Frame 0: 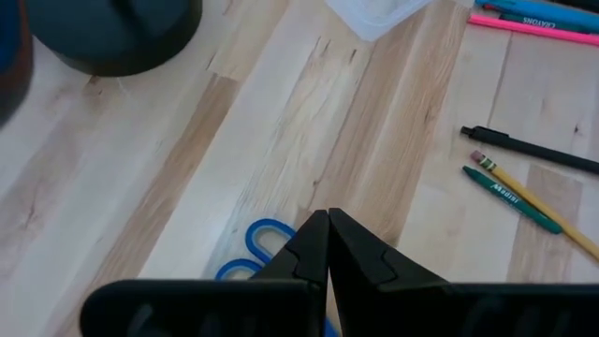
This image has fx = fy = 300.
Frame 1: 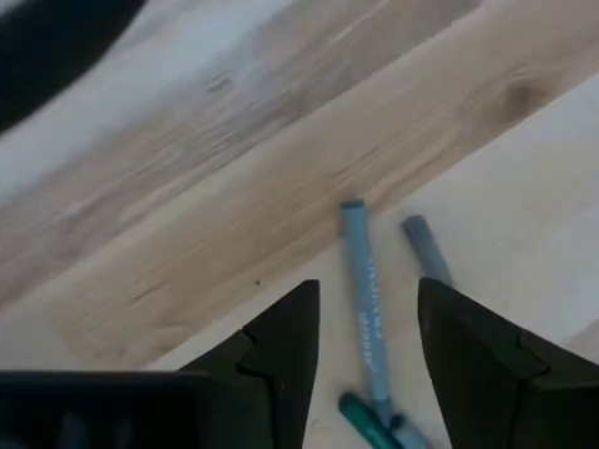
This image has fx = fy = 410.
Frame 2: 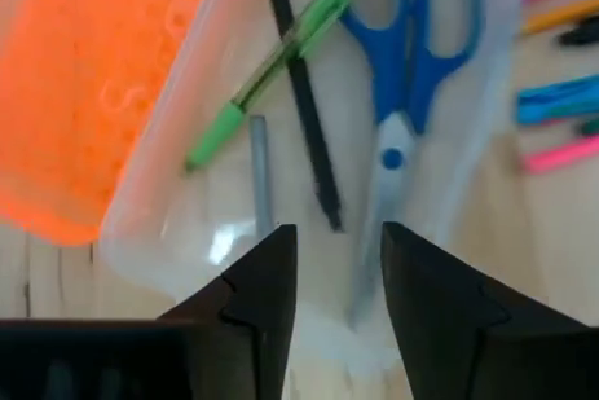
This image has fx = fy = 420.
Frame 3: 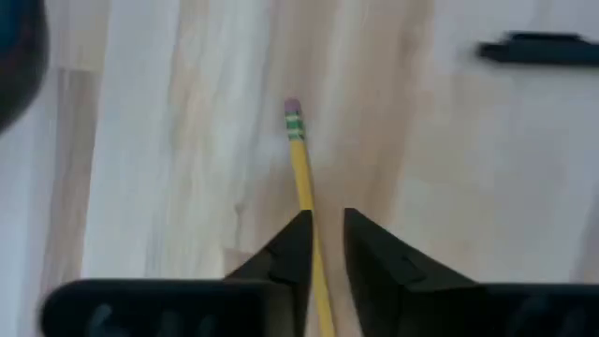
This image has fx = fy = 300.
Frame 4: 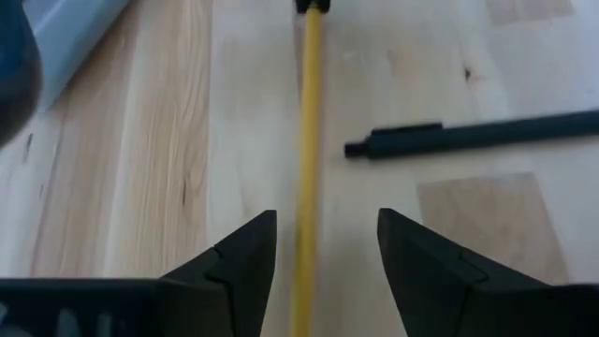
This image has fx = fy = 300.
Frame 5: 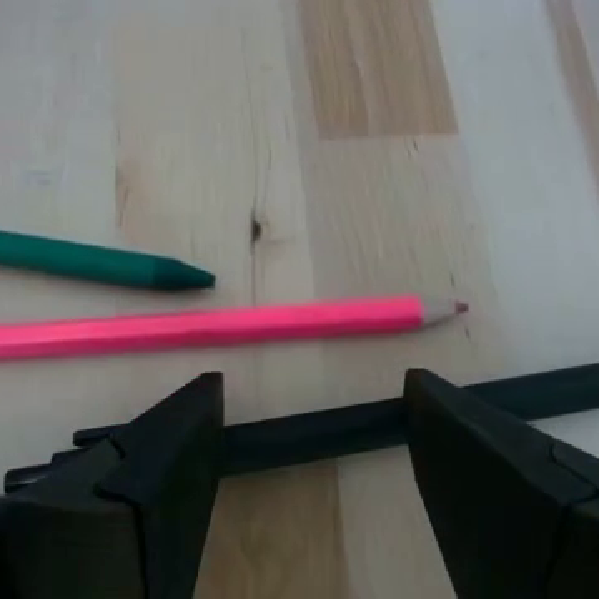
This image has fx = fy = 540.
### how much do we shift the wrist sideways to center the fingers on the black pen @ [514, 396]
4.0cm right.

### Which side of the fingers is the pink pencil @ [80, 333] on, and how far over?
4.8cm left.

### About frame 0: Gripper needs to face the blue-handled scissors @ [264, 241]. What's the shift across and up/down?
3.9cm left and 7.6cm down.

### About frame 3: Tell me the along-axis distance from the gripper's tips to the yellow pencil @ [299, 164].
Around 5.2cm.

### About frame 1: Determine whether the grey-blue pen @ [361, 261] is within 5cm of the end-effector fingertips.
Yep.

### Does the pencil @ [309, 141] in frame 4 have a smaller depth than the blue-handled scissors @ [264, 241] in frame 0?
Yep.

